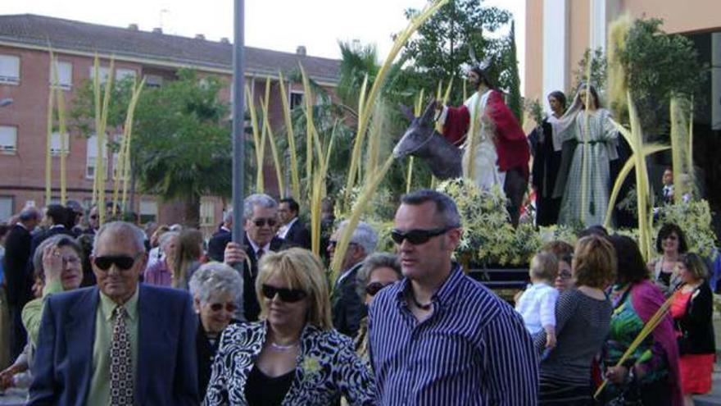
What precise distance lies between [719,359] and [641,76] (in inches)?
218

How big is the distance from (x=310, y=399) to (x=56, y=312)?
1.11 meters

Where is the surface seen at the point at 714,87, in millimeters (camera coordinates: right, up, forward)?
(8237, 2692, 27797)

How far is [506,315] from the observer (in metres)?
4.03

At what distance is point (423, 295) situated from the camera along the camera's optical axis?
4.17 m

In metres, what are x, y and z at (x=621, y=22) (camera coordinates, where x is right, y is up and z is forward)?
(3.54, 2.44, 16.17)

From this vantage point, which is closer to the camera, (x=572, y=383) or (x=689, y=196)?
(x=572, y=383)

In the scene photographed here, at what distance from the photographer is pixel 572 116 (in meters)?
13.0

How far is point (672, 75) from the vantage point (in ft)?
64.4

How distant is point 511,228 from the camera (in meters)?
10.3

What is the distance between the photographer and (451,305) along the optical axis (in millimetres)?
4047

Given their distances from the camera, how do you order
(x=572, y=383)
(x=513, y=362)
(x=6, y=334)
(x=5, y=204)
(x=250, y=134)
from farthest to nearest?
(x=5, y=204), (x=250, y=134), (x=6, y=334), (x=572, y=383), (x=513, y=362)

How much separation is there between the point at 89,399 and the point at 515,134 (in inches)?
294

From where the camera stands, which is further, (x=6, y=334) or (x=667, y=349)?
(x=6, y=334)

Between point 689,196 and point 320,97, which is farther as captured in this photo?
point 320,97

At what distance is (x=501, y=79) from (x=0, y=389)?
16586mm

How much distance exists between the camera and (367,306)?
20.8 feet

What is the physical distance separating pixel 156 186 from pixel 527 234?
38896 millimetres

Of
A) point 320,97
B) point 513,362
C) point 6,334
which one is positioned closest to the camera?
point 513,362

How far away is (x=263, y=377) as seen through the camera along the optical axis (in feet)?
14.9

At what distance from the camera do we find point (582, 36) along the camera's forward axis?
26.9 metres

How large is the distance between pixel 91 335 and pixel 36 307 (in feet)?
5.35

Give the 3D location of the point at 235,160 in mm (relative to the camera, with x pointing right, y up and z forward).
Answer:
(-646, 220, 6172)
